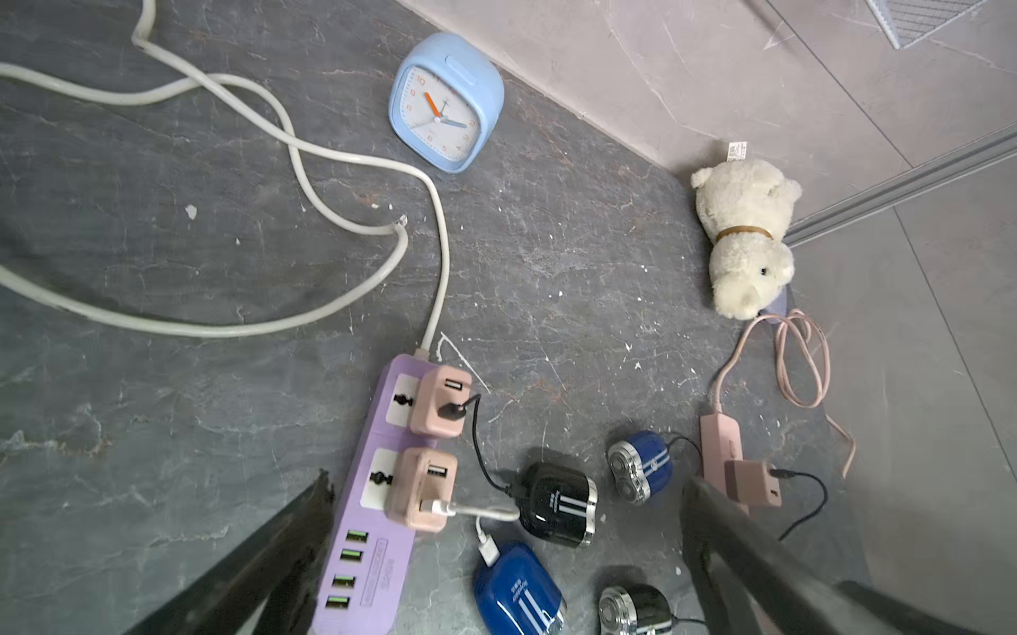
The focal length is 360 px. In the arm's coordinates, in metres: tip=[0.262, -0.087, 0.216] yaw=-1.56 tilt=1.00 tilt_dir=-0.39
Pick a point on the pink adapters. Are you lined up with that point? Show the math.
Pink adapters: at (421, 490)
Where the gripper would land if lowered straight down: (370, 486)
Gap right in the picture ≈ 0.019 m
Gap up in the picture ≈ -0.001 m
Picture right, in the arm's axes = (cos(yaw), sin(yaw)) = (cos(-1.56), sin(-1.56)) = (0.011, -1.000)
Picture up, in the arm's axes = (-sin(yaw), cos(yaw)) = (1.000, 0.011)
Move = gap right · picture right + gap up · picture up = 0.019 · (0.011, -1.000) + (-0.001) · (1.000, 0.011) = (-0.001, -0.019) m
New position = tip + move = (0.262, -0.087) + (-0.001, -0.019) = (0.261, -0.106) m
Distance to move = √((-0.001)² + (-0.019)²) = 0.019 m
Lined up (within 0.02 m)? 0.019 < 0.02, so yes
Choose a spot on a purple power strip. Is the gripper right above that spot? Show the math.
Purple power strip: at (363, 550)
Where the gripper would land if lowered straight down: (370, 486)
Gap right in the picture ≈ 0.001 m
Gap up in the picture ≈ -0.034 m
Picture right, in the arm's axes = (cos(yaw), sin(yaw)) = (cos(-1.56), sin(-1.56)) = (0.011, -1.000)
Picture up, in the arm's axes = (-sin(yaw), cos(yaw)) = (1.000, 0.011)
Move = gap right · picture right + gap up · picture up = 0.001 · (0.011, -1.000) + (-0.034) · (1.000, 0.011) = (-0.034, -0.001) m
New position = tip + move = (0.262, -0.087) + (-0.034, -0.001) = (0.228, -0.088) m
Distance to move = √((-0.034)² + (-0.001)²) = 0.034 m
Lined up (within 0.02 m)? 0.034 ≥ 0.02, so no
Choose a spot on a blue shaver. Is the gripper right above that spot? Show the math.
Blue shaver: at (517, 587)
Where the gripper would land if lowered straight down: (370, 486)
Gap right in the picture ≈ 0.112 m
Gap up in the picture ≈ -0.065 m
Picture right, in the arm's axes = (cos(yaw), sin(yaw)) = (cos(-1.56), sin(-1.56)) = (0.011, -1.000)
Picture up, in the arm's axes = (-sin(yaw), cos(yaw)) = (1.000, 0.011)
Move = gap right · picture right + gap up · picture up = 0.112 · (0.011, -1.000) + (-0.065) · (1.000, 0.011) = (-0.064, -0.113) m
New position = tip + move = (0.262, -0.087) + (-0.064, -0.113) = (0.198, -0.200) m
Distance to move = √((-0.064)² + (-0.113)²) = 0.130 m
Lined up (within 0.02 m)? 0.130 ≥ 0.02, so no
